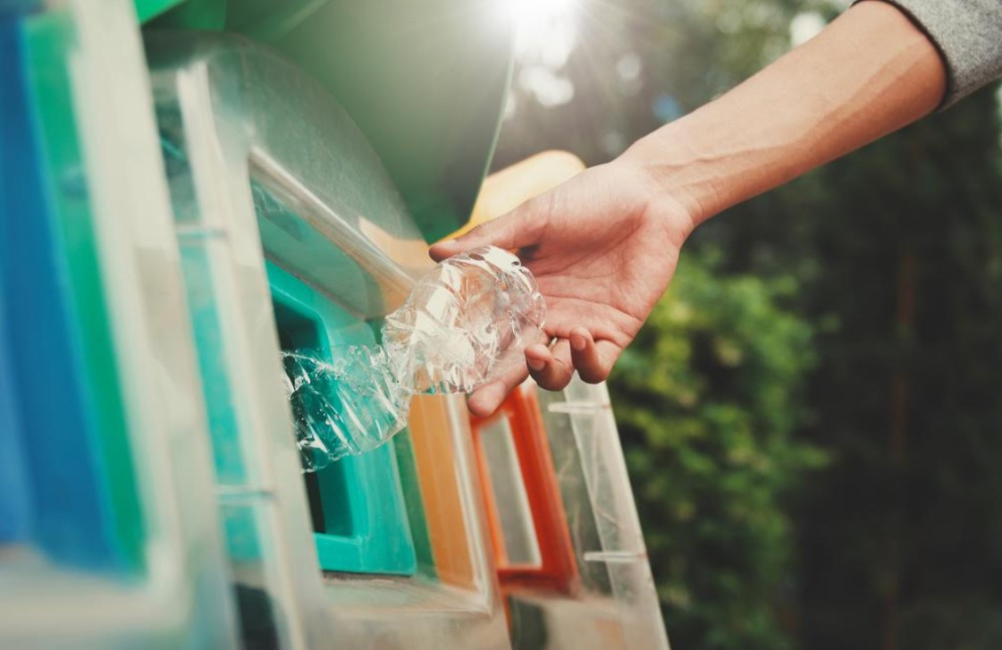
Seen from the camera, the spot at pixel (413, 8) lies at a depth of 79 centimeters.
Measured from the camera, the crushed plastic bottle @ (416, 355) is 90 centimeters away.
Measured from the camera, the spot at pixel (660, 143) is 100 centimeters away.
